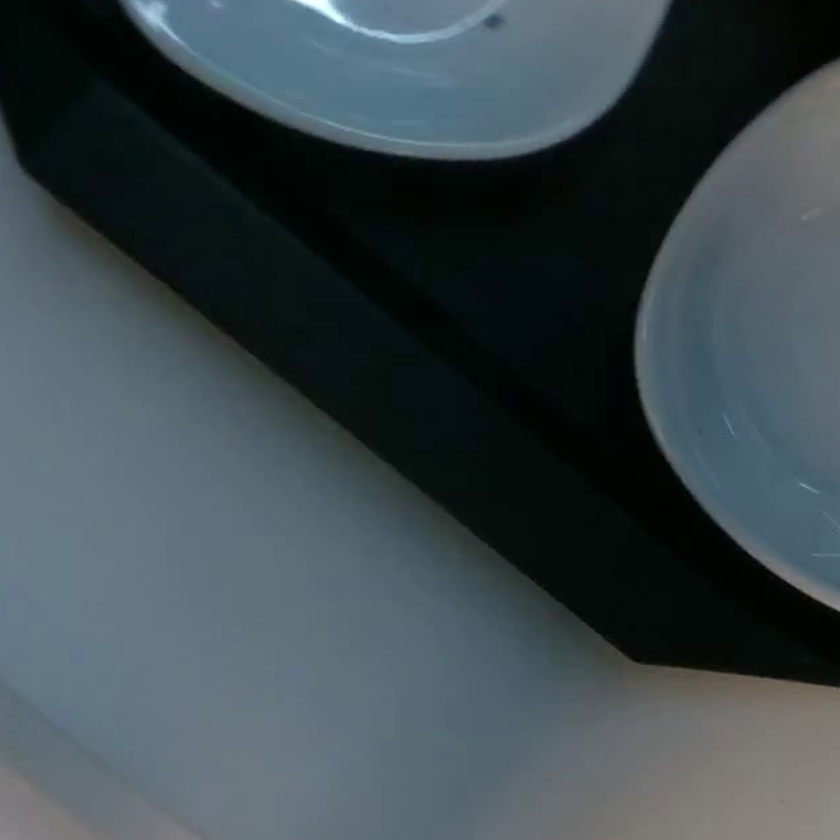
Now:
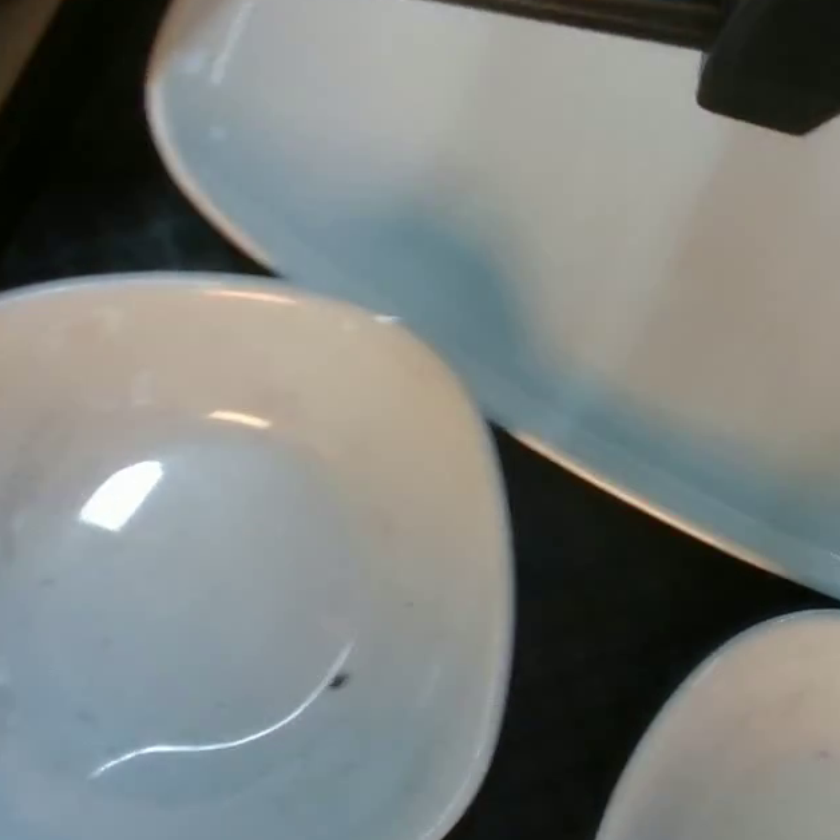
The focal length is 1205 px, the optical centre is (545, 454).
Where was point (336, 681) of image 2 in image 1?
[491, 20]
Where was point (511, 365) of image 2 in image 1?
out of view
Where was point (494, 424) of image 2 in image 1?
out of view
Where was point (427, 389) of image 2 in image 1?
out of view
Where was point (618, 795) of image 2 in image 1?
[717, 175]
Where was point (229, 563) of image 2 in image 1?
out of view
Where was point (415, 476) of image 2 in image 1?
out of view
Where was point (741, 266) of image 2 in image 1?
out of view
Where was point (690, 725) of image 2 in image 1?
[792, 137]
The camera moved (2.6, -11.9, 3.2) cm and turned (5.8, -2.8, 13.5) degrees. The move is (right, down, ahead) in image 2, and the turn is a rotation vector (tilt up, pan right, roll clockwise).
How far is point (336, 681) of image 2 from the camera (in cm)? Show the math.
In image 1: (491, 20)
Lens distortion: small
Corrected for the turn = (491, 20) rotated by (-5.8, 2.8, -13.5) degrees = (468, 170)
Shift in y = 170 − 681 = -511 px
Pixels from centre = 170 − 454 = -284 px
Depth = (focal length × move down − pixels from centre × move ahead) / shift = (1205 × (-11.9) − (-284) × 3.2) / (-511) = (-14339.5 − (-908.8)) / (-511) = -13430.7 / (-511) = 26.3 cm
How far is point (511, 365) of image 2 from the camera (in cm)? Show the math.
In image 1: out of view, so can't triangulate
Estimated depth ≈ 27.2 cm
